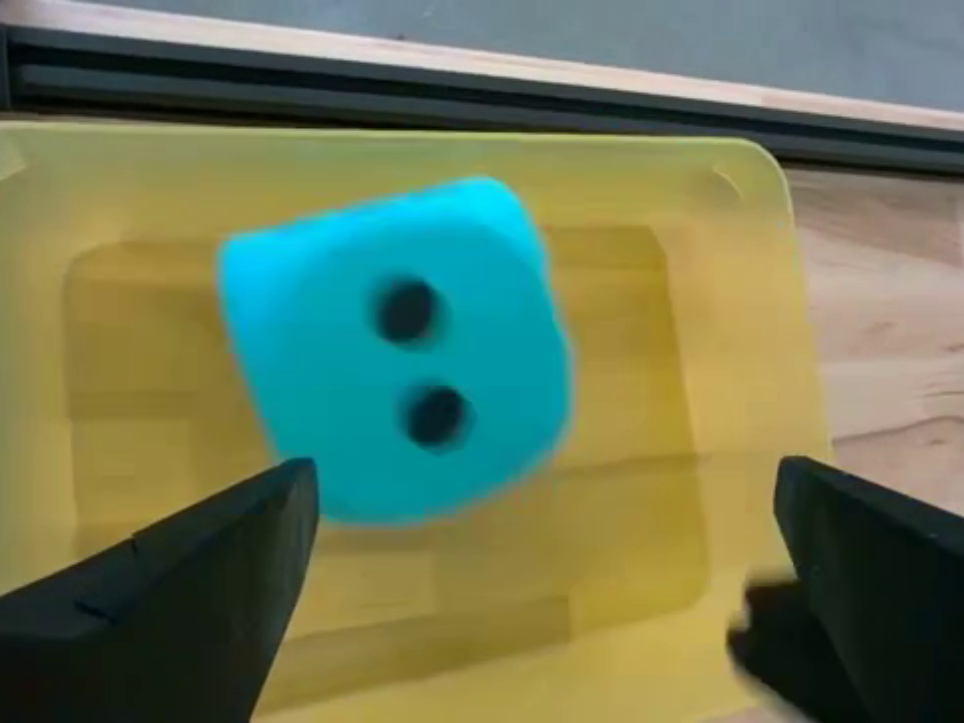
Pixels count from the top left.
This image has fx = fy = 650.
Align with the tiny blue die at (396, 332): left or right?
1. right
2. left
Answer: 2
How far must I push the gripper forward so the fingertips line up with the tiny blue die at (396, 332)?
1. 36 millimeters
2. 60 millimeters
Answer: 2
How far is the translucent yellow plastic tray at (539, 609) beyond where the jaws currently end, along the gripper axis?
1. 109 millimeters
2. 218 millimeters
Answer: 1
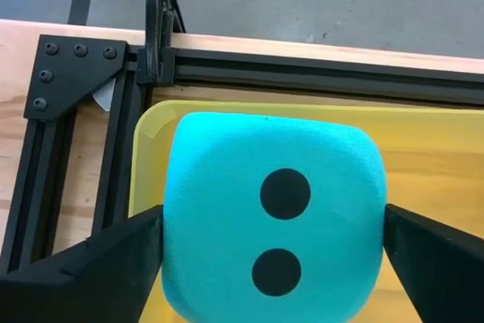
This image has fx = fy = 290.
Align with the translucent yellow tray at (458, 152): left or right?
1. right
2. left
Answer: 1
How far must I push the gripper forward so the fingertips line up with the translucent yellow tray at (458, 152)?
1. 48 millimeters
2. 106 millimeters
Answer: 2
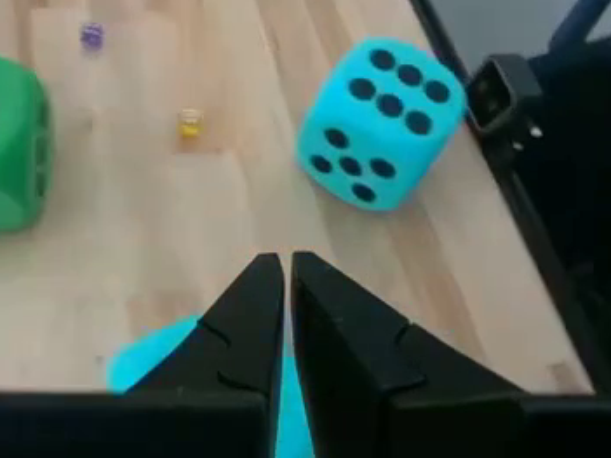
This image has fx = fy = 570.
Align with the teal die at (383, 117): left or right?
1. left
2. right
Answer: 2
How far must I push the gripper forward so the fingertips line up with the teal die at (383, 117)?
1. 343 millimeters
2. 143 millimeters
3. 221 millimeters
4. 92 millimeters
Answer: 3
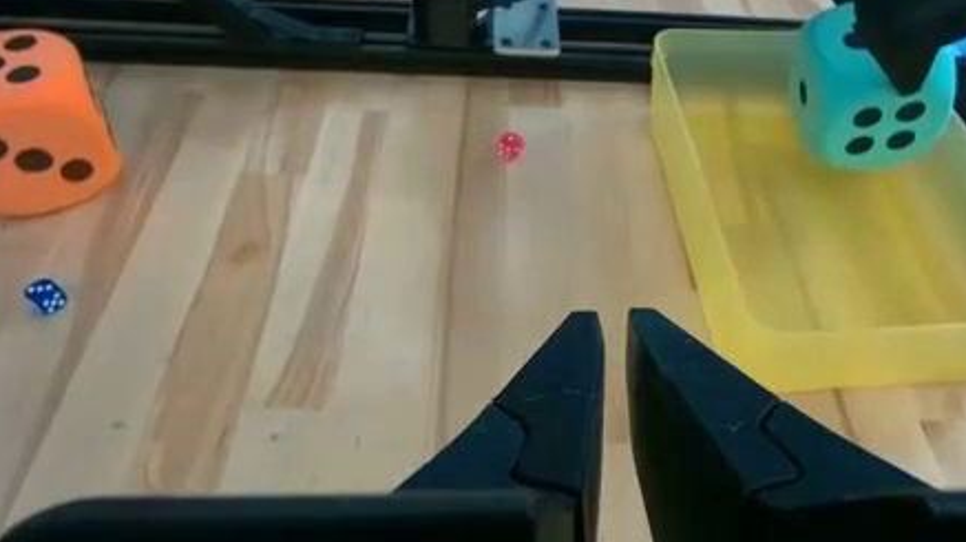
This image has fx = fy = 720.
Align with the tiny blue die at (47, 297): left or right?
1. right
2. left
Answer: 2
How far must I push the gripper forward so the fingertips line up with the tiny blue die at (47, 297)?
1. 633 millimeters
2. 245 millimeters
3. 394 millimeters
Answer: 2
